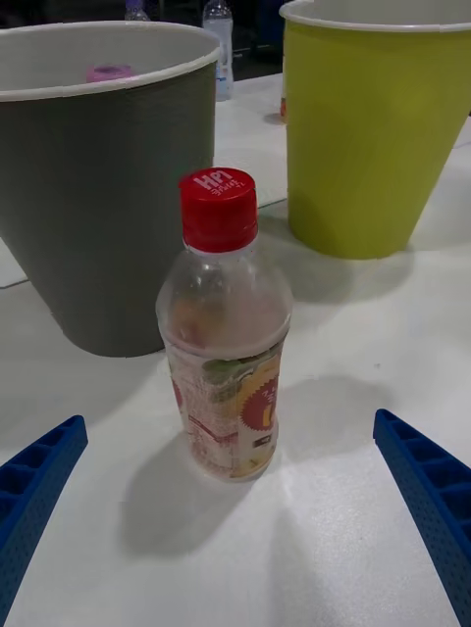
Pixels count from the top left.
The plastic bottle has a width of 2.5 inches.
